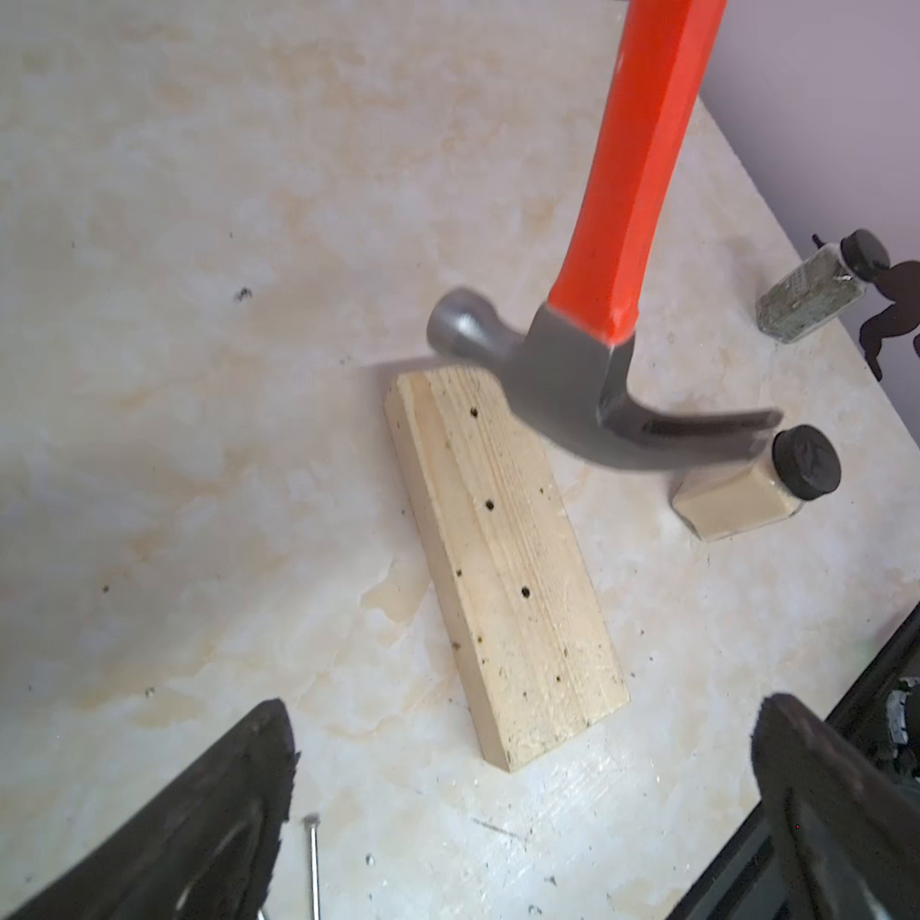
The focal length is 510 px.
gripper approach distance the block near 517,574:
0.16 m
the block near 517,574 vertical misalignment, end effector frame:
down by 0.10 m
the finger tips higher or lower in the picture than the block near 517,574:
lower
